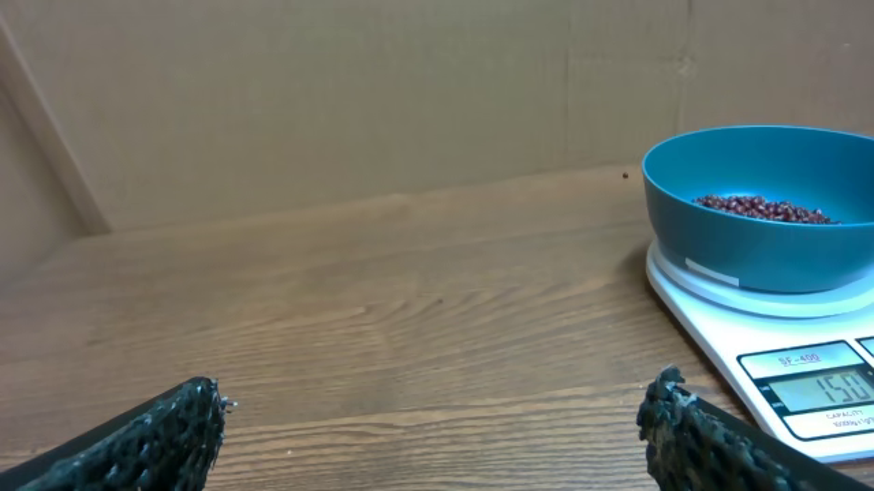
jaw tip to the bowl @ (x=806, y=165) distance: 0.400 meters
the scale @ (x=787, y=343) horizontal offset from tool tip: 0.214 meters to the right
the display L-R distance from jaws: 0.224 meters to the right
tool tip to the scale along axis: 0.148 meters
